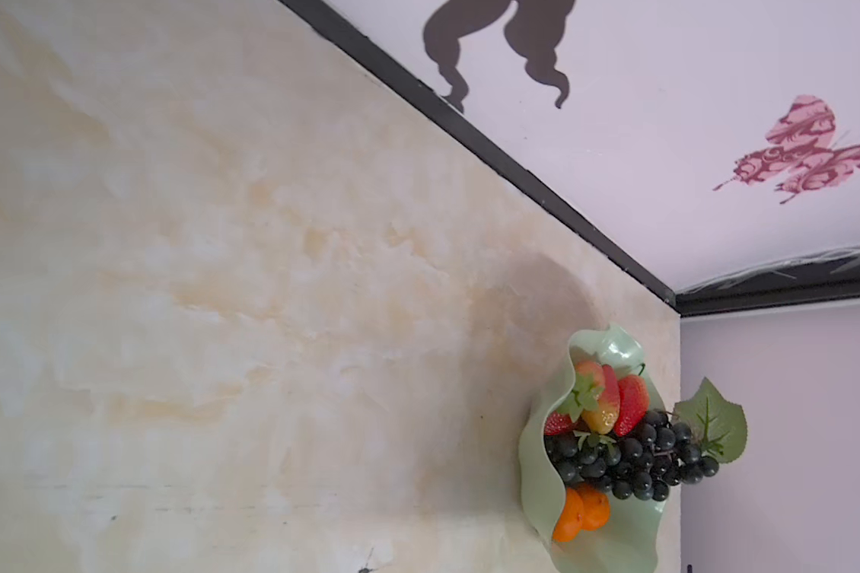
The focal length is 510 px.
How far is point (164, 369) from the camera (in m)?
0.23
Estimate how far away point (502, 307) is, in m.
0.43
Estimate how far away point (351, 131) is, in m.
0.32
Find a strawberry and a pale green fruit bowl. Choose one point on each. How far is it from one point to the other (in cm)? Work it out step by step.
Strawberry: pixel (632, 388), depth: about 45.8 cm
Pale green fruit bowl: pixel (607, 562), depth: about 45.6 cm
Difference in the image plane: about 14.7 cm
Depth difference = 45.8 - 45.6 = 0.2 cm
Total distance = sqrt(difference in the image plane^2 + depth difference^2) = sqrt(14.7^2 + 0.2^2) = 14.7 cm
